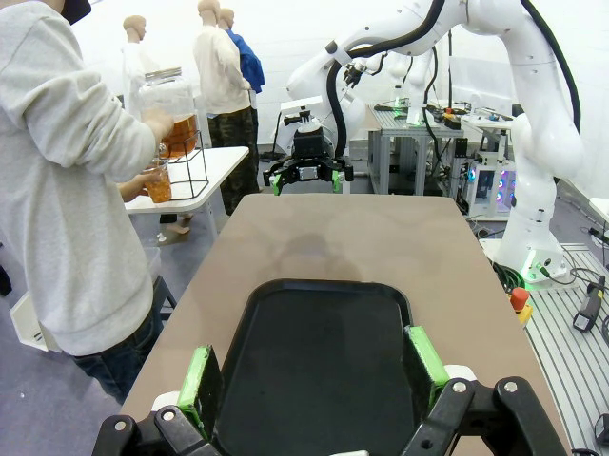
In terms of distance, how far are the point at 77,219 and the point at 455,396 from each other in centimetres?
56.6

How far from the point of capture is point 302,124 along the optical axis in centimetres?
57.8

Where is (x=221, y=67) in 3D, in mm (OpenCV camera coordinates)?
(-575, -1138, 1941)

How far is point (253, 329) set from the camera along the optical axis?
20.55 inches

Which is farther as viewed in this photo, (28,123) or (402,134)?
(402,134)

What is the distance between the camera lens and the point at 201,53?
1.926 meters

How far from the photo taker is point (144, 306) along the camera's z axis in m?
0.597

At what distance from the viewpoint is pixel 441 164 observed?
8.854 ft

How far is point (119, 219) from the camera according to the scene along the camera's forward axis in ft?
1.820

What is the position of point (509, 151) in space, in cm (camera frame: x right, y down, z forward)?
(195.7, -93.6, 292.4)

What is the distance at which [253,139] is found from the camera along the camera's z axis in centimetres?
243.7

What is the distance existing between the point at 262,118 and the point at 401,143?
2.030 m

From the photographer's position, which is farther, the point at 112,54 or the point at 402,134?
the point at 112,54

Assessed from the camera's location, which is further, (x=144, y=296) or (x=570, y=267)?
(x=570, y=267)

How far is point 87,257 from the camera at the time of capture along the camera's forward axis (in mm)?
483

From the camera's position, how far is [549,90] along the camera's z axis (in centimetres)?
50.7

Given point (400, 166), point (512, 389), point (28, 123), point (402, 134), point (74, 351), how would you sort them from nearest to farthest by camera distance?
point (512, 389), point (28, 123), point (74, 351), point (402, 134), point (400, 166)

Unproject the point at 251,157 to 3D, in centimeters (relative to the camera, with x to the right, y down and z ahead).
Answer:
(-43.7, -65.2, 243.3)

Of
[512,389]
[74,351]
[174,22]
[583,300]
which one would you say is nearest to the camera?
[512,389]

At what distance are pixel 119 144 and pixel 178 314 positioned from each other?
11.64 inches

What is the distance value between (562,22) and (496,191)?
2.257 m

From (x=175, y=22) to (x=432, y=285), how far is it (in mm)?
4507

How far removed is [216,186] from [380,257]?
59.5 centimetres
